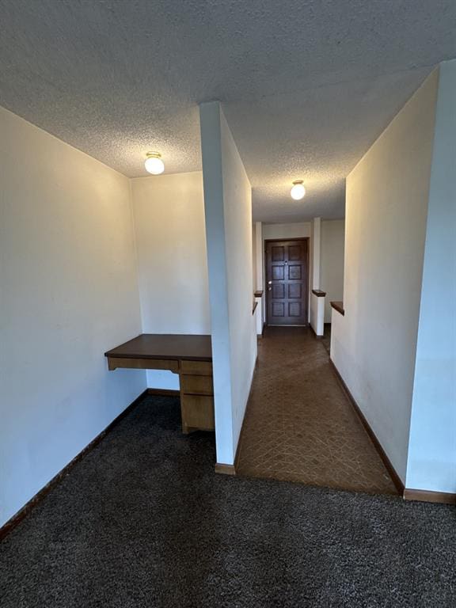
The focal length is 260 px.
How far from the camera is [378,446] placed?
201 centimetres

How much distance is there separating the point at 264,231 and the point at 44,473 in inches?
217

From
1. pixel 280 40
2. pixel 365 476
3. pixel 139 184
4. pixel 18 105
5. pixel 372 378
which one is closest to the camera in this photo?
pixel 280 40

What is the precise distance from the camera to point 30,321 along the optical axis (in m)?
1.66

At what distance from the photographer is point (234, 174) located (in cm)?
205

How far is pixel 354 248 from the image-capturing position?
107 inches

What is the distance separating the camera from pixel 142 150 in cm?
208

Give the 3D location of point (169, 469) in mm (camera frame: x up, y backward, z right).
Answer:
(-1237, -1915, -440)

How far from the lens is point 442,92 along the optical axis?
127cm

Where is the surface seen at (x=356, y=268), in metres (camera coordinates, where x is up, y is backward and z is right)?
(0.36, -2.60, 1.30)

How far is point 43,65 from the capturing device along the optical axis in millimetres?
1193

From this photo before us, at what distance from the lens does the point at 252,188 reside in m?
3.25

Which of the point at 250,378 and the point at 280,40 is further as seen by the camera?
the point at 250,378

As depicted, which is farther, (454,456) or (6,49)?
(454,456)

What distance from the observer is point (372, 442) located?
6.89ft

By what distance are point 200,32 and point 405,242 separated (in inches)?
59.4

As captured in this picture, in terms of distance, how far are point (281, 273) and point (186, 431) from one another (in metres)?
4.61

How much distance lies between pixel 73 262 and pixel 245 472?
2.04m

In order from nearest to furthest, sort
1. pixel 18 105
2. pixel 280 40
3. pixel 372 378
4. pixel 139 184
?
1. pixel 280 40
2. pixel 18 105
3. pixel 372 378
4. pixel 139 184

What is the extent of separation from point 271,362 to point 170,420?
1893 mm

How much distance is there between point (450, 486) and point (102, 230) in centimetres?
314

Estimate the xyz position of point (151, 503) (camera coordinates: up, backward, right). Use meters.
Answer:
(-1.27, -1.63, -0.49)

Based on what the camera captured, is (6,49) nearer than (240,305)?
Yes
